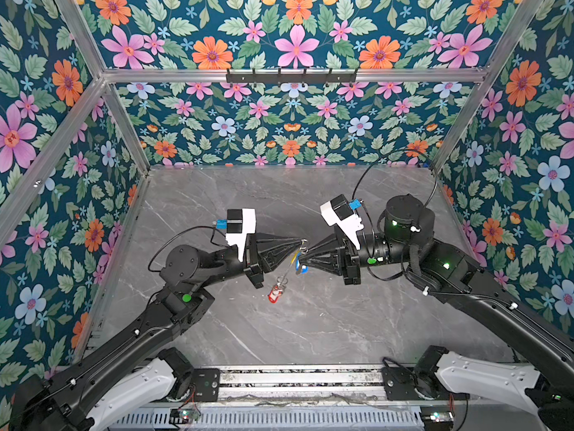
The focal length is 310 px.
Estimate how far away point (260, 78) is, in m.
0.936
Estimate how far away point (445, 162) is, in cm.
121.7
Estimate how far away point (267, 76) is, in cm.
93.5
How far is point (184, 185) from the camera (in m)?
1.183
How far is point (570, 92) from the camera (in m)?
0.709
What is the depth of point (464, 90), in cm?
101.1
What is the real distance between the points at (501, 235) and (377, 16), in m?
0.743
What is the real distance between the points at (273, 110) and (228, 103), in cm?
15.8
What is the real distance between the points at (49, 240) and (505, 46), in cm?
134.8
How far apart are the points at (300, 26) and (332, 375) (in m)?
0.932
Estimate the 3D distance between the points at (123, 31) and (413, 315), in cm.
114.7
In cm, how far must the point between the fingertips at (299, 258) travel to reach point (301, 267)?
2.2
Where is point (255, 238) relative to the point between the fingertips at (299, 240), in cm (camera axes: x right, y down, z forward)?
-7.8, -0.4, -0.6
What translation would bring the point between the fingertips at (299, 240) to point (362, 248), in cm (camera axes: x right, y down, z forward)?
10.7, 1.1, -2.1
